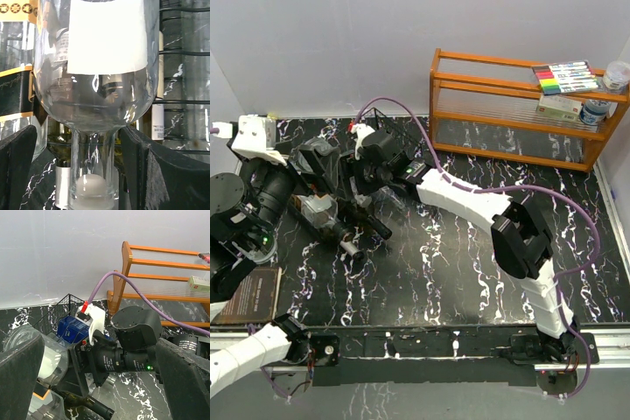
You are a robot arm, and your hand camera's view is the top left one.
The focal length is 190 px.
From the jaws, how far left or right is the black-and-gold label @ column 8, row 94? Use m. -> left by 0.058 m
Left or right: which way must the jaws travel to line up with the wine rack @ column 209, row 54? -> right
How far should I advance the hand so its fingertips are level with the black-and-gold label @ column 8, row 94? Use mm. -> about 26 mm
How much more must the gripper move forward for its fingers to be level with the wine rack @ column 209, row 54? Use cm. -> about 12.6 cm
